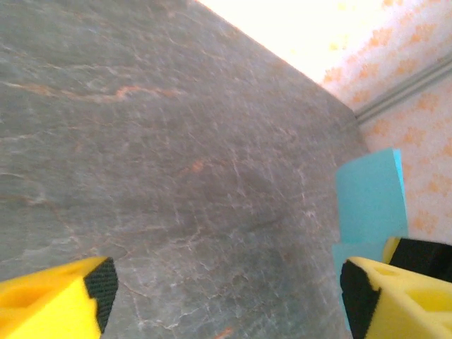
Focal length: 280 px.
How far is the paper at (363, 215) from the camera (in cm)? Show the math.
True span ~ 7.6 cm
Opposite edges: (338, 215), (406, 215)
Span in pixels = 406 - 338 = 68 px
Depth = focal length * true span / span in pixels = 280 * 7.6 / 68 = 31.3 cm
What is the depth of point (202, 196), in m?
0.303
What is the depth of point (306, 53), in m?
0.631
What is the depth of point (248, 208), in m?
0.341
